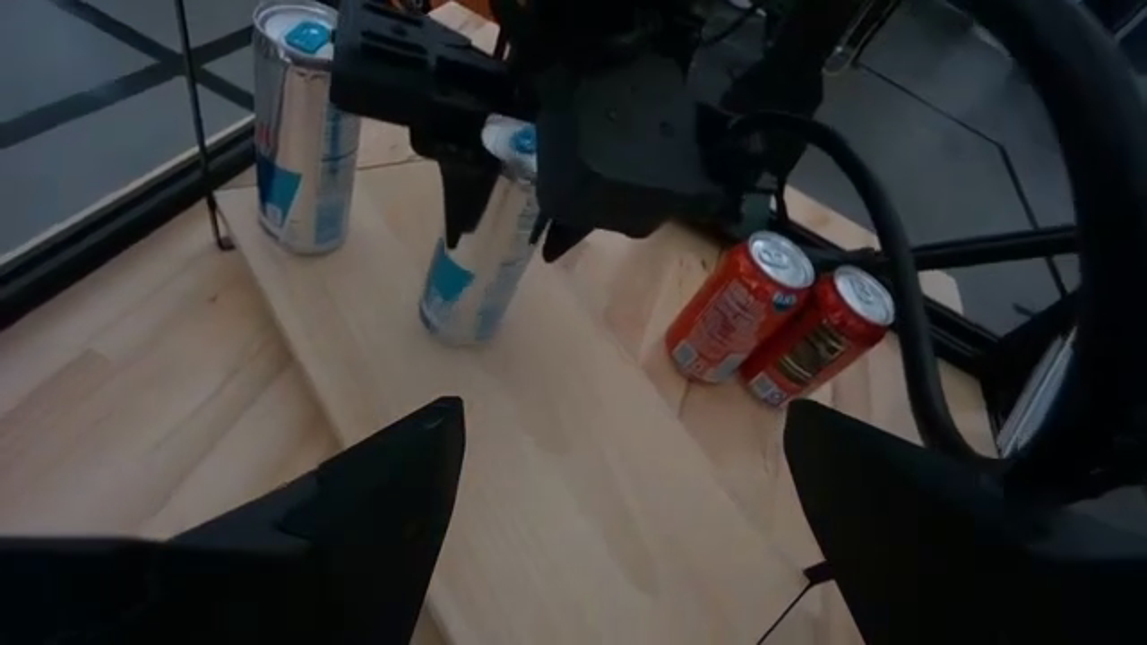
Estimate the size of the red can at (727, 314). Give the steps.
Physical size: about 12.7 cm
Edge pixels: (677, 364), (796, 248)
Size in pixels = sqrt((796 - 677)^2 + (364 - 248)^2) = 166 px
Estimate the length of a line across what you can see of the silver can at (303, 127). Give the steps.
Physical size: about 5.7 cm
Edge pixels: (255, 128), (359, 126)
Size in pixels = sqrt((359 - 255)^2 + (128 - 126)^2) = 104 px
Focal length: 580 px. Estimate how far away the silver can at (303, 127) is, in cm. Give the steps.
Depth = focal length * physical size / size in pixels = 580 * 5.7 / 104 = 31.8 cm
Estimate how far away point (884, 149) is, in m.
3.050
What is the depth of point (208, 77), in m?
1.684
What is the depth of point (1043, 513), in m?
0.064
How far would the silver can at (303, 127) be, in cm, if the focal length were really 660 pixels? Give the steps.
Depth = focal length * physical size / size in pixels = 660 * 5.7 / 104 = 36.2 cm
